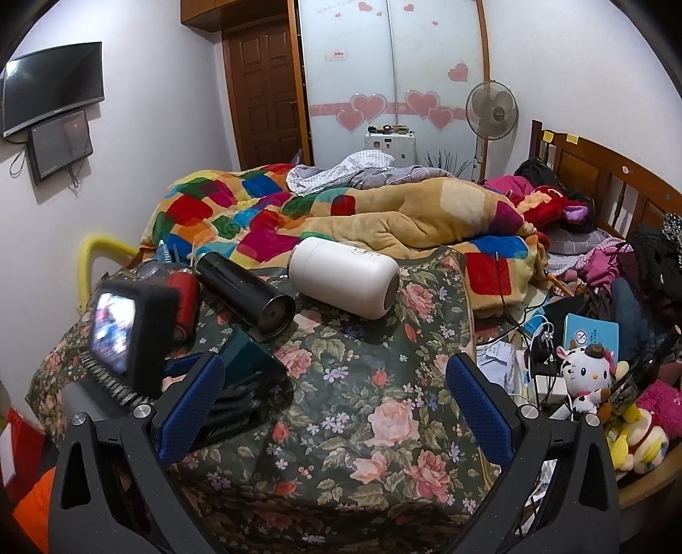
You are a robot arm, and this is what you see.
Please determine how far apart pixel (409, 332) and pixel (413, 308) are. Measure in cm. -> They're about 6.1 centimetres apart.
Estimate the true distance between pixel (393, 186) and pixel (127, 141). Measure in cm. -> About 169.8 centimetres, straight-line.
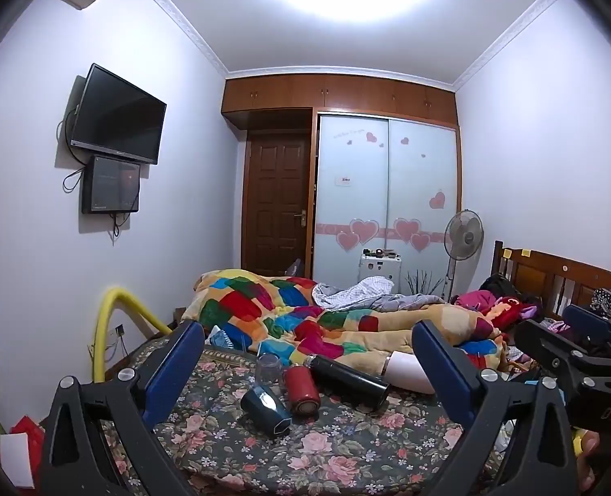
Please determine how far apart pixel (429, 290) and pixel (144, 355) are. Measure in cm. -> They're about 242.6 centimetres apart.
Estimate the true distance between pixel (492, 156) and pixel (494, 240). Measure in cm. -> About 71.1 centimetres, straight-line.
